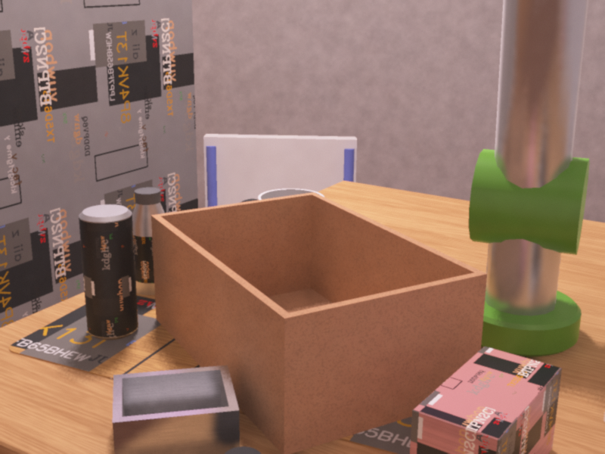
- Is the can at (109, 271) farther from the camera than the box at (490, 408)?
A) No B) Yes
- B)
- So how far is pixel (457, 242) from the can at (109, 271)?
A) 104 cm B) 54 cm
- B)
- How far back from the lens is pixel (193, 356)?
A) 148 cm B) 81 cm
- B)
- Is the tray at (175, 426) out past 100 cm from the camera?
A) Yes B) No
- B)
- From this vantage point, how far off is pixel (184, 306)?
A) 81 cm B) 39 cm C) 171 cm
- A)
- What's the distance from my viewpoint to pixel (153, 405)?
A) 70 cm B) 115 cm C) 187 cm
- A)
